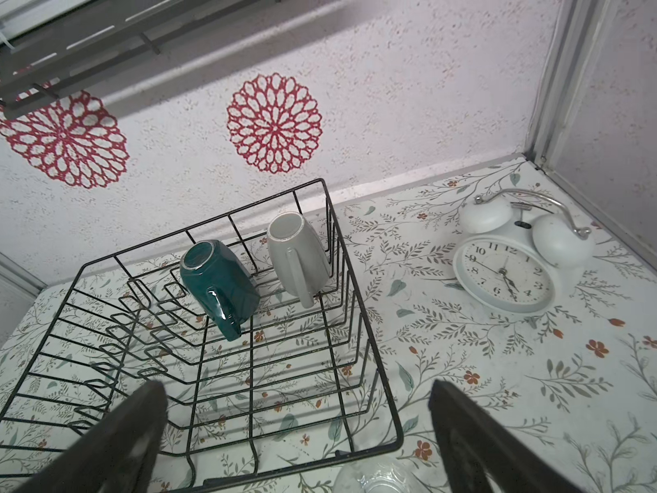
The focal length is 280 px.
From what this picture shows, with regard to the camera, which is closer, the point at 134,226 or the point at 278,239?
the point at 278,239

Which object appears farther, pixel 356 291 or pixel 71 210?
pixel 71 210

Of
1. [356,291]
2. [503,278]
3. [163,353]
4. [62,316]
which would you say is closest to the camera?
[356,291]

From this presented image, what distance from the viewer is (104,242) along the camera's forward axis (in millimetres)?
593

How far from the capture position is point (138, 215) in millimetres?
564

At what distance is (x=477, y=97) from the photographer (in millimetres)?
504

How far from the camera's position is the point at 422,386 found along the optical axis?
333mm

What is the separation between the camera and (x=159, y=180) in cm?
52.0

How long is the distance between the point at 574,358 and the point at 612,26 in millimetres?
409

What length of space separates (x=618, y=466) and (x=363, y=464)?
21.5 centimetres

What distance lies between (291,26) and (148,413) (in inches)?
18.52

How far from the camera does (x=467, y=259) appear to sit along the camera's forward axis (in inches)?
14.02

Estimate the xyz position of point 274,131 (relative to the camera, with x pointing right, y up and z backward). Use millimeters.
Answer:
(-102, 197, -494)

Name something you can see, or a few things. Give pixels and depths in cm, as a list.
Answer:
- teal mug (219, 285): 36.3 cm
- grey mug (297, 257): 35.8 cm
- white alarm clock (506, 272): 33.1 cm

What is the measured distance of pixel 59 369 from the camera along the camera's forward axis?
1.520ft

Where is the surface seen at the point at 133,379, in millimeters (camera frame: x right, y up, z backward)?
(-318, -201, -418)

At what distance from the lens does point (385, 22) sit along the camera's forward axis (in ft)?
1.348

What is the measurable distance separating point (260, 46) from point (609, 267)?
21.28 inches
